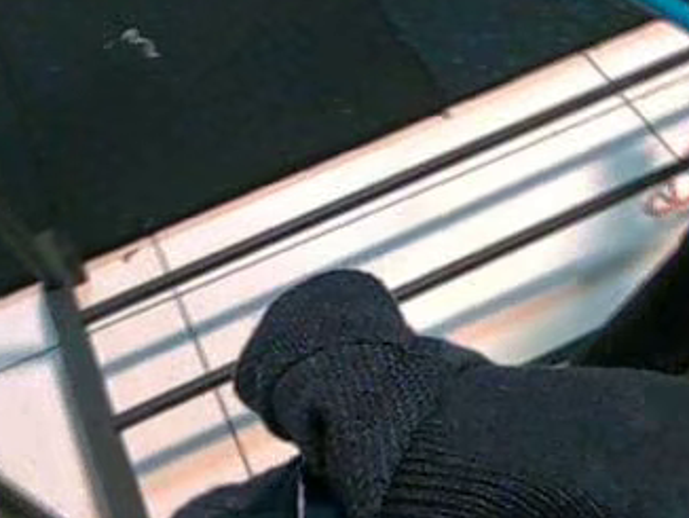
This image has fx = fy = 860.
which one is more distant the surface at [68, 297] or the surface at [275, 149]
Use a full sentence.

Depth comparison of the surface at [68, 297] and the surface at [275, 149]: the farther is the surface at [275, 149].

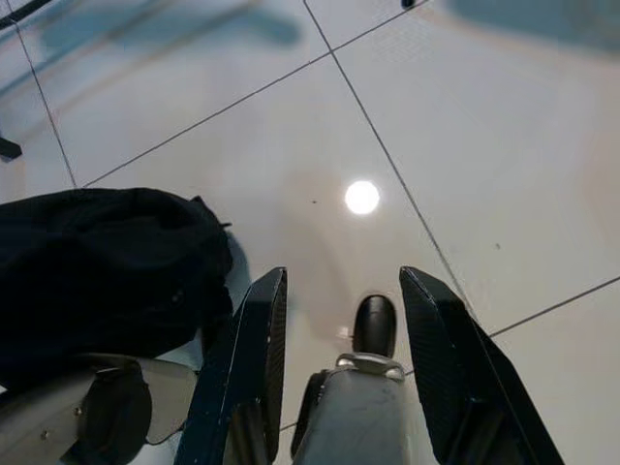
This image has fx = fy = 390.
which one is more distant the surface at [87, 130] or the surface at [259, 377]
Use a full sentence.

Depth comparison of the surface at [87, 130] and the surface at [259, 377]: the farther is the surface at [87, 130].

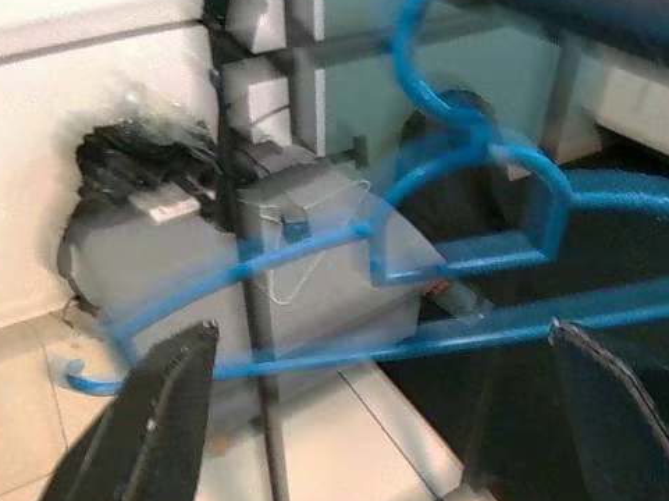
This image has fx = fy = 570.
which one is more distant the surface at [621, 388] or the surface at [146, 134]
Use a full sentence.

Depth comparison of the surface at [621, 388] and the surface at [146, 134]: the farther is the surface at [146, 134].

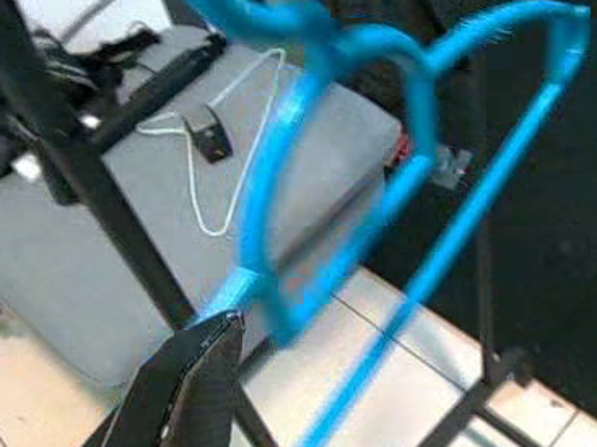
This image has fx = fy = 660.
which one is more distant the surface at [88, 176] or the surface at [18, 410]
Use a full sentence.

Depth comparison of the surface at [88, 176] and the surface at [18, 410]: the farther is the surface at [18, 410].

